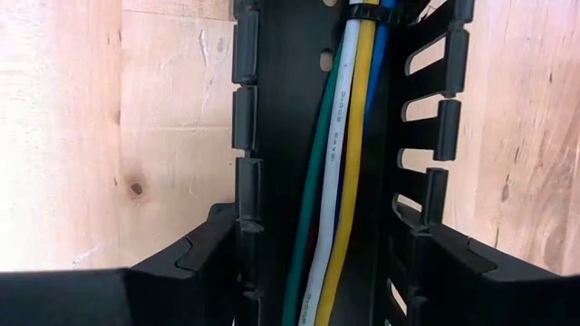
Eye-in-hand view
The camera is separated from the surface at 381,262 by 10 cm.
The actual distance between the surface at 381,262 and the surface at 312,311 is close to 3 cm.
Comparing the surface at 242,263 and the surface at 477,97, the smaller distance from the camera belongs to the surface at 242,263.
The z-distance from the camera to the surface at 359,241 is 10 cm.
The surface at 312,311 lies at roughly 10 cm from the camera.
distance from the surface at 359,241 to the surface at 242,263 is roughly 4 cm
